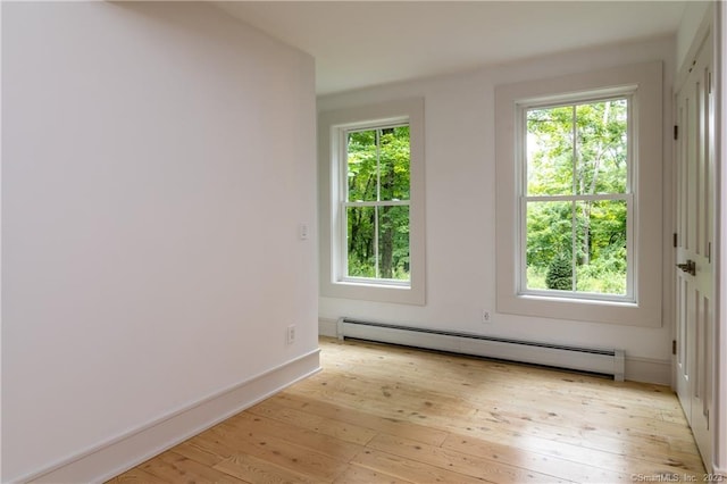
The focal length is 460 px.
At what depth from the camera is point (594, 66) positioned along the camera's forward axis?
10.8 ft

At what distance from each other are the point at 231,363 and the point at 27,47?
1.83 meters

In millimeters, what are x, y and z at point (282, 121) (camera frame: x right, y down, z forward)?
(-552, -822, 3098)

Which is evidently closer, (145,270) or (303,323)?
(145,270)

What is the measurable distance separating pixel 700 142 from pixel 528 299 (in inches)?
67.1

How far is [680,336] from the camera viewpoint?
2.79 metres

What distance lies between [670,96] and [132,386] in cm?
367

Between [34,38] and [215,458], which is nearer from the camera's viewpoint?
[34,38]

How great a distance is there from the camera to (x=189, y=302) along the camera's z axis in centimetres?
245

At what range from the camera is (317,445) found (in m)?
2.33

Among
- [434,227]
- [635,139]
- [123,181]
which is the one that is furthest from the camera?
[434,227]

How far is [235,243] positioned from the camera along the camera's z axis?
8.97ft

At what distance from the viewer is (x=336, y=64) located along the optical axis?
352 cm

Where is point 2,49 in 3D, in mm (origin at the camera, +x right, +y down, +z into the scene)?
(-1330, -710, 1681)

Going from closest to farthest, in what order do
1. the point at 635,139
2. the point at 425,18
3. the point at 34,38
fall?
the point at 34,38 → the point at 425,18 → the point at 635,139

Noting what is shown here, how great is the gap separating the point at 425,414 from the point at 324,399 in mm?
665

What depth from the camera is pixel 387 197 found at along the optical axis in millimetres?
4281

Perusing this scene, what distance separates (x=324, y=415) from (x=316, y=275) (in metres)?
1.11

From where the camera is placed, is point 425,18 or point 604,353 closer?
point 425,18

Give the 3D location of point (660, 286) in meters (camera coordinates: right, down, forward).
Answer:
(2.04, 0.31, 3.13)

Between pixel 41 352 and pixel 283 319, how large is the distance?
1514 millimetres

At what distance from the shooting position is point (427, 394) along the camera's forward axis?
9.84 ft

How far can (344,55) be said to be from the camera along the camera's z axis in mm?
3330
